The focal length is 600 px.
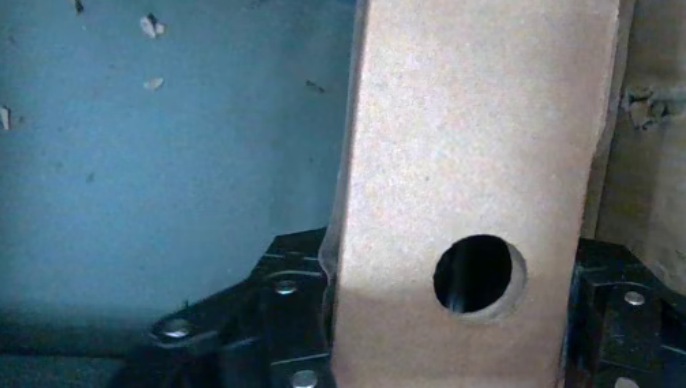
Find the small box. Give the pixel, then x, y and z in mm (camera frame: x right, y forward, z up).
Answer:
(479,181), at (28, 119, 2)

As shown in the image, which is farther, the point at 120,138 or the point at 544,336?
the point at 120,138

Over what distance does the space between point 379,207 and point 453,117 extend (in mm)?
23

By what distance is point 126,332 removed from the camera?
0.298 metres

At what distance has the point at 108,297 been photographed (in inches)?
11.53

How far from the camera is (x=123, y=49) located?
26.6 cm

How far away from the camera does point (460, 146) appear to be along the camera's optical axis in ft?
0.387

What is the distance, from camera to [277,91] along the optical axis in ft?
0.892

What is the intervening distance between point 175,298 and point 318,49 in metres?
0.136

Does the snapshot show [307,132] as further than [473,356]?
Yes

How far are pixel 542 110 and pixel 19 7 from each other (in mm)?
233

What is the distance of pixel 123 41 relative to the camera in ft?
0.869

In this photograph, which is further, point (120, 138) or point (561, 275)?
point (120, 138)

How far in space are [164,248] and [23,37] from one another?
0.107 meters

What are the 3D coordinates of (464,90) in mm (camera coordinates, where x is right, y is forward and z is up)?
(24, 117, 21)

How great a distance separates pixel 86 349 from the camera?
0.299 m

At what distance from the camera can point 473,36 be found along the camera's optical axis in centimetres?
11.6

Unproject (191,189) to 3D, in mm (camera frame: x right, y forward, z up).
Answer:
(-68, 281, 2)
